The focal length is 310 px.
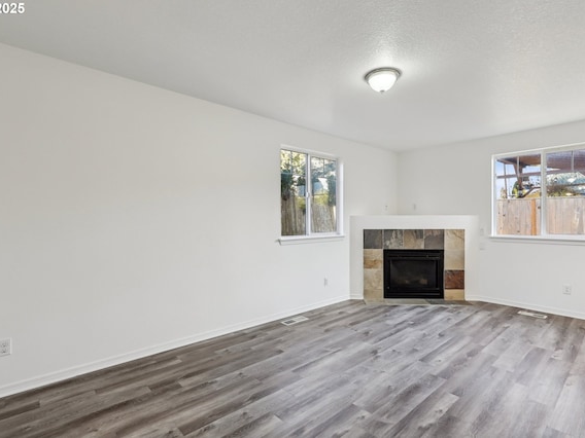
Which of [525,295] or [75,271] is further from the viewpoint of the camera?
[525,295]

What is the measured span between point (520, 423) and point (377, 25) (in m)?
2.73

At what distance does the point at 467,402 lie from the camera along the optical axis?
2157 mm

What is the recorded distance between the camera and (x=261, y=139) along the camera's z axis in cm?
391

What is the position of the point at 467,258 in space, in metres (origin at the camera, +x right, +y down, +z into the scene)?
(2.77, 0.63, 4.79)

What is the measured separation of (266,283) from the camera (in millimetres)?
3946

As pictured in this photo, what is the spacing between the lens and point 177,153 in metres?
3.22

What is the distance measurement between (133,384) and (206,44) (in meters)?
2.68

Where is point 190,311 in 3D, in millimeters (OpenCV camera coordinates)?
(-1071, 970, 3319)

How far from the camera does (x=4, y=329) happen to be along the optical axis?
240cm

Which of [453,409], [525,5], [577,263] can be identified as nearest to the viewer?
[525,5]

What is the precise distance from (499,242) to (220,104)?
444 cm

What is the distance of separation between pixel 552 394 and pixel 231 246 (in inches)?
124

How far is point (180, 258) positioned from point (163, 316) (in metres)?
0.58

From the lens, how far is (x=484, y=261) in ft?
15.6

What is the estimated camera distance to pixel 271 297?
3.99 m

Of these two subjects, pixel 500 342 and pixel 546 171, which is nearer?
pixel 500 342

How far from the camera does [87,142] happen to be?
107 inches

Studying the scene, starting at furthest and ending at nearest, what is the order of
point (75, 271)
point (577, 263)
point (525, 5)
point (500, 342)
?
point (577, 263) > point (500, 342) > point (75, 271) > point (525, 5)

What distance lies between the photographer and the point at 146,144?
3.04 m

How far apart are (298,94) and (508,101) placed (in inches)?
88.9

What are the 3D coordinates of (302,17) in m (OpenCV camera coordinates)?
(0.07, -1.28, 1.97)

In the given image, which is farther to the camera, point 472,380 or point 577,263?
point 577,263
